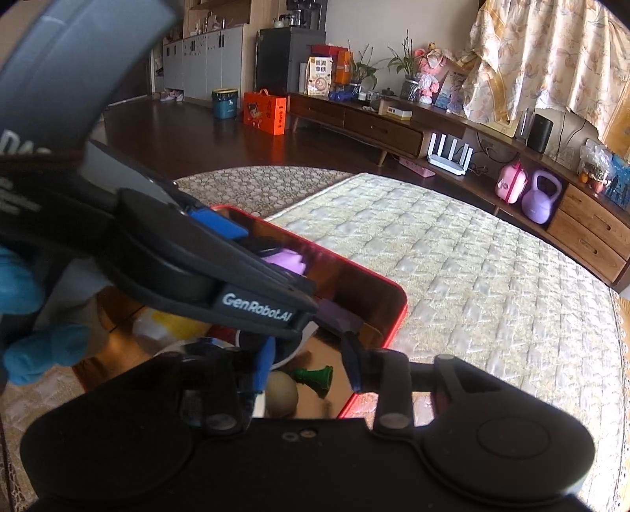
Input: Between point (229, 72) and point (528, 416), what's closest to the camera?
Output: Point (528, 416).
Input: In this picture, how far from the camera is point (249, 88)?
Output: 2.38 m.
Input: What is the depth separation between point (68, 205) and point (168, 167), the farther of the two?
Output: 1.60 m.
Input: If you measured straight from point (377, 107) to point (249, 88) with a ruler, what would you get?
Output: 1.44 m.
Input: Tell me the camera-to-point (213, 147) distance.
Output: 1.90 m.
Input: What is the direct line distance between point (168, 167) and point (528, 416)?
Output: 1.99 m.
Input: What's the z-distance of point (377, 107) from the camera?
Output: 1.61 m.
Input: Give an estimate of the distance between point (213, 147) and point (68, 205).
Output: 2.13 m.
